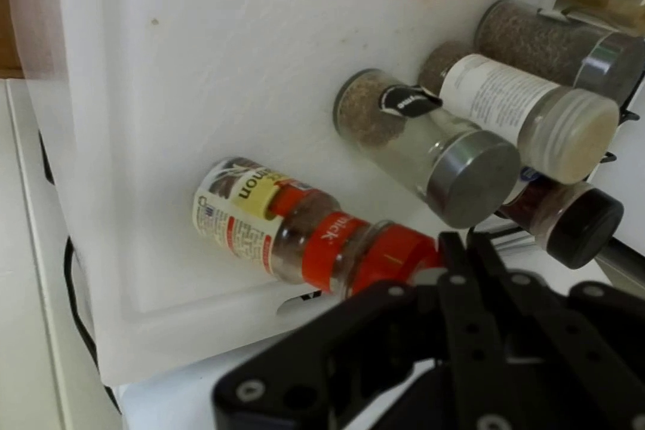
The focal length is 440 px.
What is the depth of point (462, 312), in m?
0.104
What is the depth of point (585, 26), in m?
0.232
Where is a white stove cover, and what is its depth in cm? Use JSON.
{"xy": [235, 89], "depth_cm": 19.9}
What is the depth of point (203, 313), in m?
0.264
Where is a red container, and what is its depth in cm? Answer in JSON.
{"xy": [304, 229], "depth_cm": 18.3}
